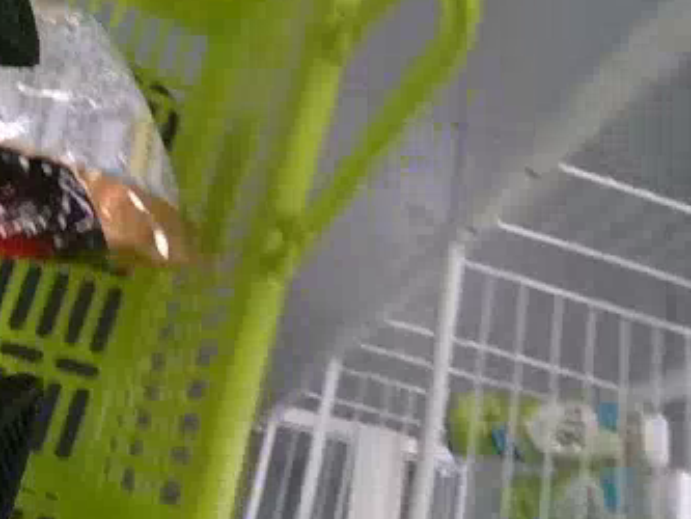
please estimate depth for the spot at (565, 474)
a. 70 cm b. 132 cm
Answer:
a
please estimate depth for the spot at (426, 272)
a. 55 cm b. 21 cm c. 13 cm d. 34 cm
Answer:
a
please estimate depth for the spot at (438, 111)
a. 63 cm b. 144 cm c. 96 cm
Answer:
b
